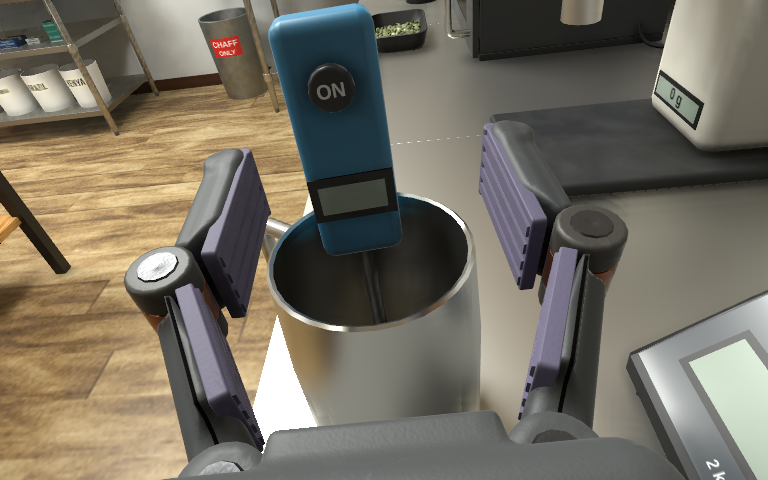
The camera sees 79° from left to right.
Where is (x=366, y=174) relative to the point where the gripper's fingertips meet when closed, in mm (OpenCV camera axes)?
(-4, -14, 67)

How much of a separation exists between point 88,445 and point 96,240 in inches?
43.14

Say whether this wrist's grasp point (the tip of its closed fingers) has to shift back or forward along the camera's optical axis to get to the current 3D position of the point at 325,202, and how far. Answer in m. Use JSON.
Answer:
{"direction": "forward", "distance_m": 0.073}

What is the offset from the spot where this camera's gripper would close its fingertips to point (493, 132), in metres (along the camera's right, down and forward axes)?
(0.034, -0.015, -0.006)

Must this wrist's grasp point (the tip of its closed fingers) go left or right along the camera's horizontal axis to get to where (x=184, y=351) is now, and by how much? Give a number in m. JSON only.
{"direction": "left", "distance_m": 0.033}

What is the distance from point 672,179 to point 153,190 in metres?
2.47

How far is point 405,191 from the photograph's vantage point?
47.8cm

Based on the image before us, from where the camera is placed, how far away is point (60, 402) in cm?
143.1

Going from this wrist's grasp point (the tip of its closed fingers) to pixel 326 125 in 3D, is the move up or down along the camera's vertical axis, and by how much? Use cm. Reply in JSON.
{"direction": "up", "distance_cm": 3.2}

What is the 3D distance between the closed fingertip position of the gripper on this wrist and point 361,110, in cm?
6.4

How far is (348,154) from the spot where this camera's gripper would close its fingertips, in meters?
0.07

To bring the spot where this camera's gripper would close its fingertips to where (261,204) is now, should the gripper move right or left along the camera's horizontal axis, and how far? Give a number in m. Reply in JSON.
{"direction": "left", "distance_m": 0.033}

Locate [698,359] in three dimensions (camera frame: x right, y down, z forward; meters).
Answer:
(0.164, 0.062, 0.242)

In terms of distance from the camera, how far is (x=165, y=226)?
2126mm

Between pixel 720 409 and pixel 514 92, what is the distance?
0.50m

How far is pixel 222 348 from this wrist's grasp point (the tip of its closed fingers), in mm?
63

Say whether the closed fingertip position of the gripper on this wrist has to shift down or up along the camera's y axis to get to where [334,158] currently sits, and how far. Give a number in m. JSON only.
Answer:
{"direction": "up", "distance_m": 0.020}

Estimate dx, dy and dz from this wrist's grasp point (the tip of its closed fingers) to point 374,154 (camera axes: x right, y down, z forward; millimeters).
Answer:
(-1, -22, 63)

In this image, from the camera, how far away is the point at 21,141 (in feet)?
10.37

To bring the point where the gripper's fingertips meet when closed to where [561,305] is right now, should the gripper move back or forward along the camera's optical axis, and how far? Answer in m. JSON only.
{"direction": "back", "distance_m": 0.050}
